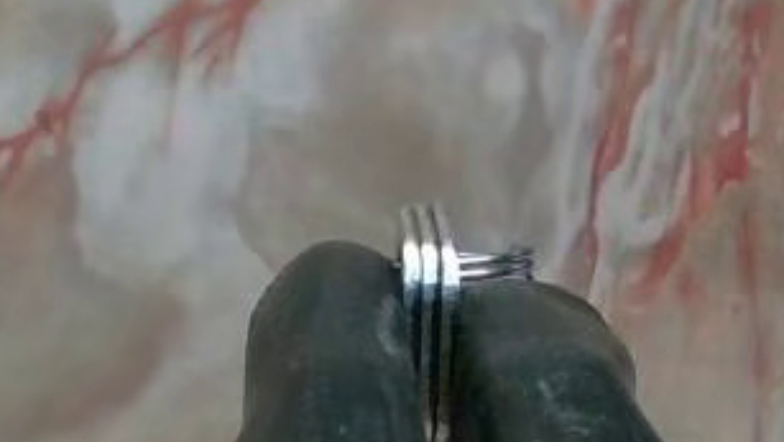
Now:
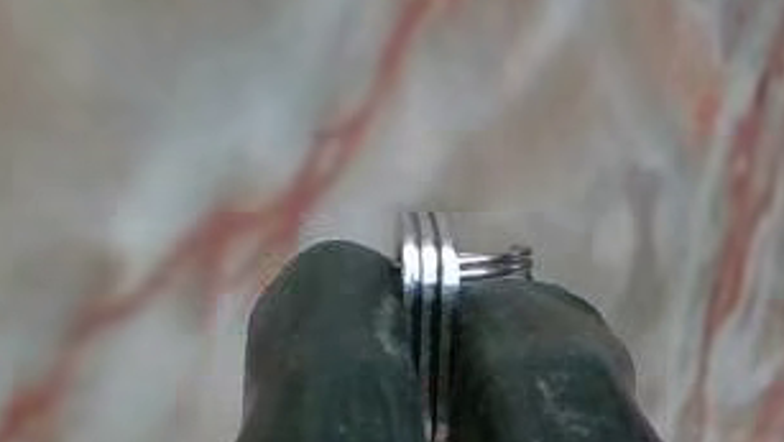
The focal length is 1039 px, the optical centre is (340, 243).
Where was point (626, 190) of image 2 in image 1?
[514, 42]
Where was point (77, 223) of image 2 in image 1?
out of view
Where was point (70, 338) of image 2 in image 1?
[81, 72]
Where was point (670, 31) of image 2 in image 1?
out of view
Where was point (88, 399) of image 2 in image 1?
[93, 119]
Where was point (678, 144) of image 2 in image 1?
[560, 12]
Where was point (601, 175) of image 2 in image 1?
[490, 25]
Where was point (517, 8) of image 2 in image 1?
out of view
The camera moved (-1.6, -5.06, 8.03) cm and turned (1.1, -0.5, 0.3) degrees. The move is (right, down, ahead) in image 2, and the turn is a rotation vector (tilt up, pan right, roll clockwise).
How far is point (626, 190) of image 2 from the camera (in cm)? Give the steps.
Same point in image 1: (514, 42)
Lens distortion: small
With the camera's turn undone = (514, 42) rotated by (-1.1, 0.5, -0.3) degrees = (522, 61)
Shift in y = 61 - 190 = -129 px
Pixels from centre = 61 - 243 = -182 px
Depth = (focal length * move down - pixels from centre * move ahead) / shift = (1039 * (-5.06) - (-182) * 8.03) / (-129) = (-5257.34 - (-1461.46)) / (-129) = -3795.88 / (-129) = 29.4 cm
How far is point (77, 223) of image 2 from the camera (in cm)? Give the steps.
Same point in image 1: out of view, so can't triangulate
Depth ≈ 16.3 cm
